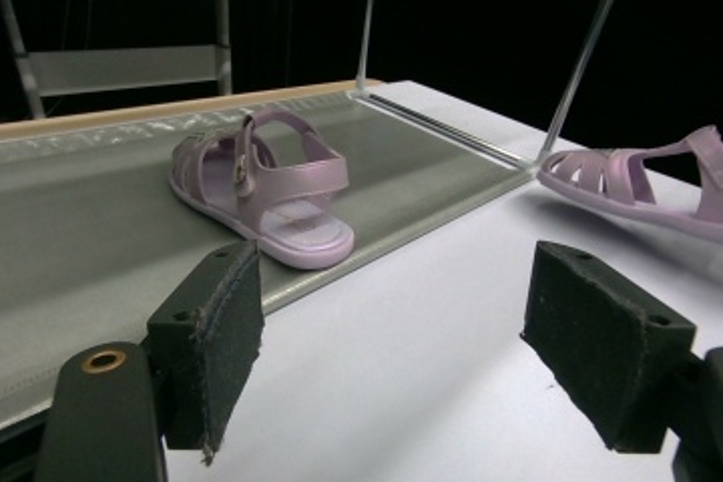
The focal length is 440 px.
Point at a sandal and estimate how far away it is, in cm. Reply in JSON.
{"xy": [268, 197], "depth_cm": 24.6}
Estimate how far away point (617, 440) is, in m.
0.07
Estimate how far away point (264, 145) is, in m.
0.32
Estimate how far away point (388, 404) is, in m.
0.20
